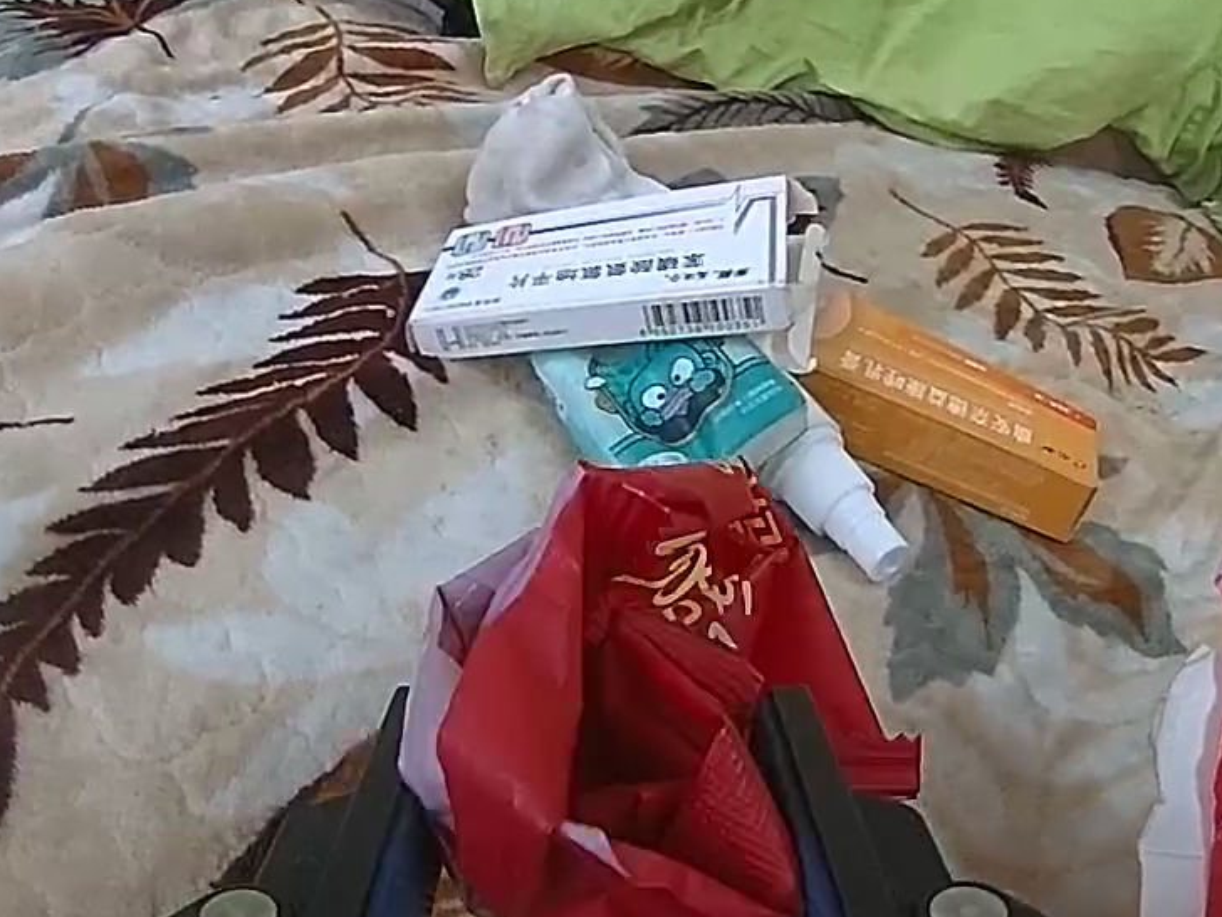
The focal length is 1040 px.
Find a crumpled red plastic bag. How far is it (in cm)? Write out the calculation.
Pixel: (628, 674)
Opposite edges: (503, 590), (793, 865)
Size in pixels = √((793 − 503)² + (865 − 590)²) = 400 px
Real size ≈ 3.8 cm
Depth = focal length × real size ÷ size in pixels = 1040 × 3.8 ÷ 400 = 9.9 cm
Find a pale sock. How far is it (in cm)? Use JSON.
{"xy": [554, 146], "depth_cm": 34.3}
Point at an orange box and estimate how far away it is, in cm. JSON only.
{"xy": [962, 417], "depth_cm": 31.0}
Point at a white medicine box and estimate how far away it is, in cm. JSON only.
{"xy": [611, 271], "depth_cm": 28.8}
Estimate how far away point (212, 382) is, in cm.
27.4
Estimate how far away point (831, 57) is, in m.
0.595
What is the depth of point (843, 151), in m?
0.538
